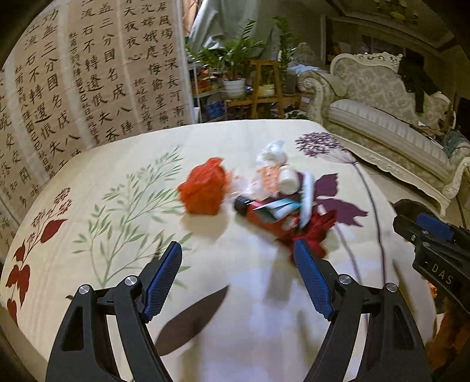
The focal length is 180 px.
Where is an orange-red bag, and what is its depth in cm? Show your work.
Location: (203, 191)
Edge pixels: (201, 164), (201, 214)
Size in the image = 214 − 164 = 50 px
Real size ≈ 5.3 cm
Depth = focal length × real size ÷ size in the image = 180 × 5.3 ÷ 50 = 19.1 cm
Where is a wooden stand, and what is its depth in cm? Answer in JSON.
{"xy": [279, 98], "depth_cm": 110.4}
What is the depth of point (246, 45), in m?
0.884
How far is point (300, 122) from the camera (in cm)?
39.4
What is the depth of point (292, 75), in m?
1.046
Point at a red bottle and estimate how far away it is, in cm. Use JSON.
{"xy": [243, 206], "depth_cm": 18.6}
